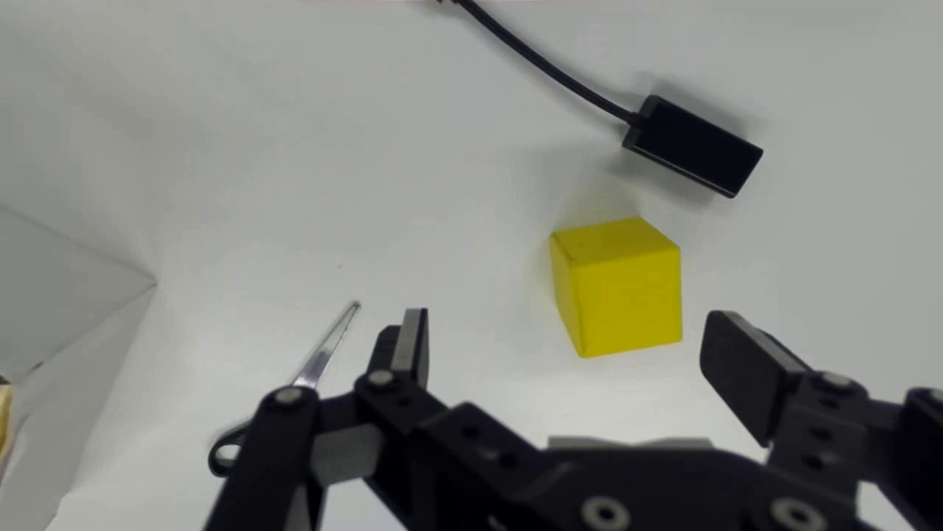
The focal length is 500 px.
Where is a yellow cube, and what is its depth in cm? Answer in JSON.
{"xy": [626, 299], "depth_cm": 23.2}
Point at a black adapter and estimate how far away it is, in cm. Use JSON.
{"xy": [692, 146], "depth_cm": 24.3}
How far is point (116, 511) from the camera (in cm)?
33.1
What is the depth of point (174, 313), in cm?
28.1
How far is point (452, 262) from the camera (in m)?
0.275
